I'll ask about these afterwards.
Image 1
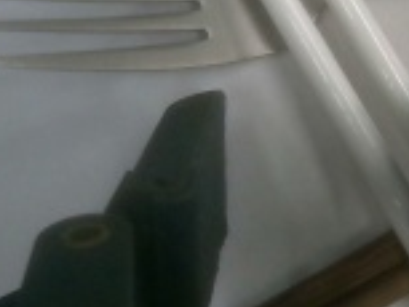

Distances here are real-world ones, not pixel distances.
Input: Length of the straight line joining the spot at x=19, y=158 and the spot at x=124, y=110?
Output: around 21 mm
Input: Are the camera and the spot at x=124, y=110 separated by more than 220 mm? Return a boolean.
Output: false
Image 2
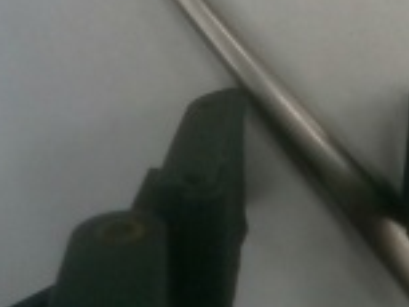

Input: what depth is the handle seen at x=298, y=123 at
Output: around 108 mm
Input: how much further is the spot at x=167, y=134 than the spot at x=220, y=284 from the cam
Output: around 40 mm
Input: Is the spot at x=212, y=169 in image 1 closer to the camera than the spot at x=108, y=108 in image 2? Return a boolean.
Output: true
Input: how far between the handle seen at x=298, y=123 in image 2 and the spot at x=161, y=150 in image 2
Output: around 26 mm
